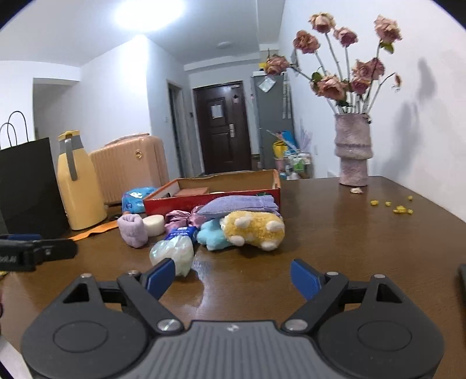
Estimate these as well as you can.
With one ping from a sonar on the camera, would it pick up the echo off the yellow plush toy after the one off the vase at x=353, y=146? No.
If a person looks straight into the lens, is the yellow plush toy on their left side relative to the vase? No.
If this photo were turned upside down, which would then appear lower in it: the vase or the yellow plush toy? The vase.
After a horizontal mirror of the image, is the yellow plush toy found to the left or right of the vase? Right.
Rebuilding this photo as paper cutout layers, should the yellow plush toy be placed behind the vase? No.
